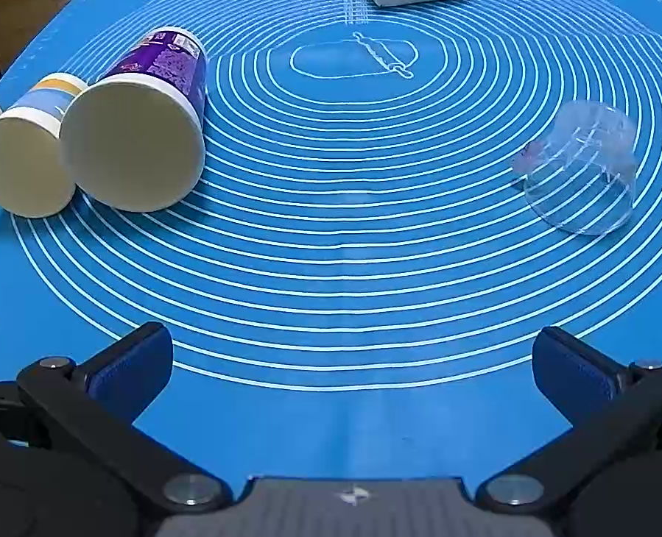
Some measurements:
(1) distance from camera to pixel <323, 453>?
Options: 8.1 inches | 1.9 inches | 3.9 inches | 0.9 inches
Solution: 8.1 inches
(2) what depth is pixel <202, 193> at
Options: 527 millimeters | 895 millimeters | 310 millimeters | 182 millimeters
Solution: 310 millimeters
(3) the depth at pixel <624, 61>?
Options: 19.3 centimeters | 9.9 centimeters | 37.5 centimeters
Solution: 37.5 centimeters
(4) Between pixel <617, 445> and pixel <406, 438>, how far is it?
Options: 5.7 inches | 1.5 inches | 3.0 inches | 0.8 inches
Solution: 5.7 inches
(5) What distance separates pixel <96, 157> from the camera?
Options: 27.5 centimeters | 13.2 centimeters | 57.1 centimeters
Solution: 27.5 centimeters
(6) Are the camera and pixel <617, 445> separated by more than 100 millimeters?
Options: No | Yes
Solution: No
